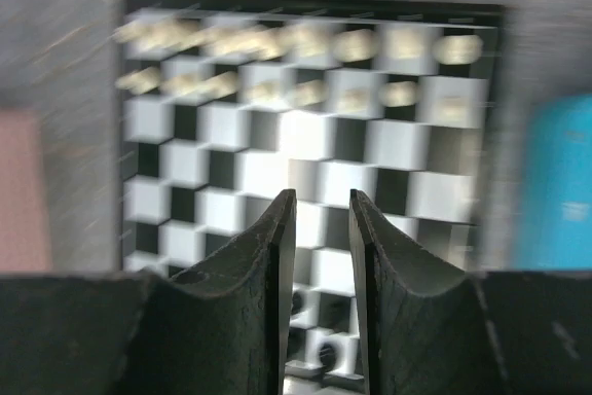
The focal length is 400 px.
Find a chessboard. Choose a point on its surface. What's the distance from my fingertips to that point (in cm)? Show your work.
Where the fingertips would meet: at (321, 201), depth: about 14.9 cm
Chessboard: at (252, 99), depth: about 28.7 cm
Forward = object depth - fingertip depth = 28.7 - 14.9 = 13.8 cm
Right of the fingertips: about -5.1 cm
Down from the fingertips: about -5.6 cm
Distance = sqrt(forward^2 + right^2 + down^2) = sqrt(13.8^2 + (-5.1)^2 + (-5.6)^2) = 15.7 cm
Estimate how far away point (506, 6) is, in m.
0.248
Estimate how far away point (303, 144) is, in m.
0.283
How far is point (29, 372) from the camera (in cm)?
3.0
